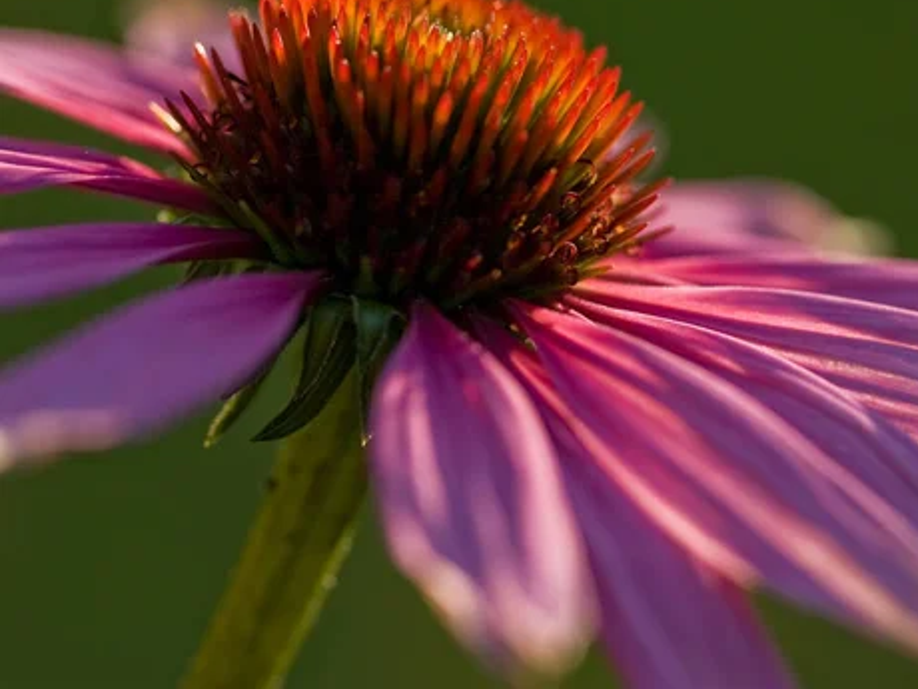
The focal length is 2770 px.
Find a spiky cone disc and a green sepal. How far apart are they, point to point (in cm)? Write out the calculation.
Spiky cone disc: at (418, 138), depth ≈ 18.2 cm
Green sepal: at (318, 368), depth ≈ 17.0 cm
Gap in the image plane ≈ 1.6 cm
Depth gap = 18.2 - 17.0 = 1.2 cm
Straight-line distance = sqrt(gap in the image plane^2 + depth gap^2) = sqrt(1.6^2 + 1.2^2) = 2.0 cm
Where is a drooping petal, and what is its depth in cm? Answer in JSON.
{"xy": [911, 494], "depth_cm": 16.3}
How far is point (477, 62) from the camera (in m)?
0.19
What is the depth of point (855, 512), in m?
0.16
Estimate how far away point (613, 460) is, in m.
0.16
